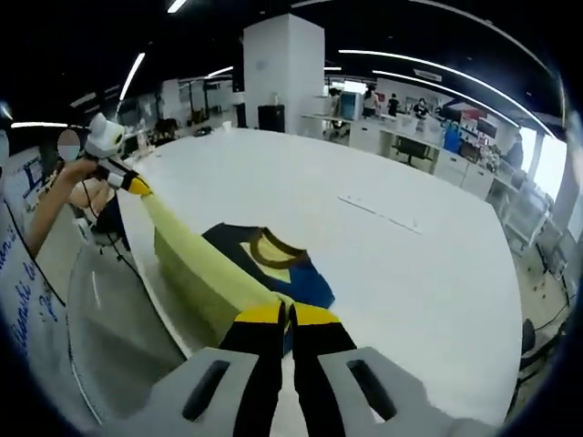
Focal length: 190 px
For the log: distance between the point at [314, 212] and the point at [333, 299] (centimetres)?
27.5 cm.

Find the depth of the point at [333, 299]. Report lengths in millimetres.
314 mm.

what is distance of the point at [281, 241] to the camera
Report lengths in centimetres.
42.4 cm.

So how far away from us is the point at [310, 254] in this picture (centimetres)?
41.1 cm.

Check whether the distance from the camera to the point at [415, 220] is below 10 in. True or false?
False.

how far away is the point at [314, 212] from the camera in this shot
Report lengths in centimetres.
53.6 cm.

